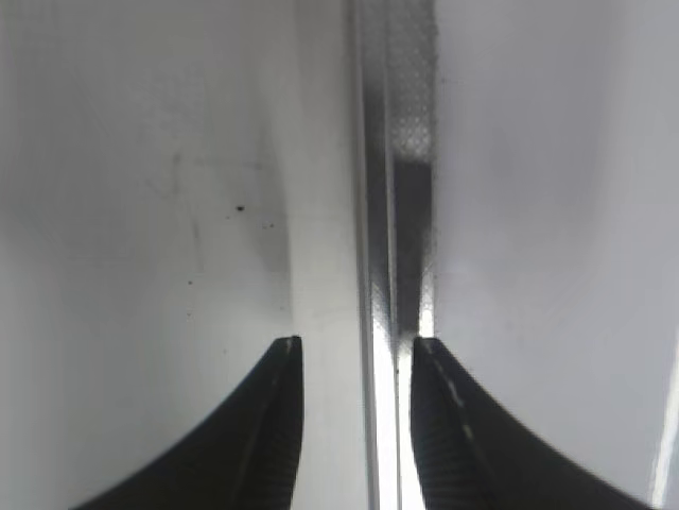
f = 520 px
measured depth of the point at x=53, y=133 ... 4.7in.
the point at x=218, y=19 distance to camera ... 4.4in.
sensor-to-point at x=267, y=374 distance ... 3.8in.
